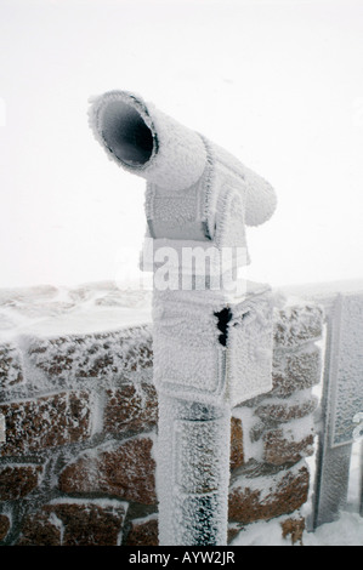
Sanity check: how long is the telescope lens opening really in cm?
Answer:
12.4
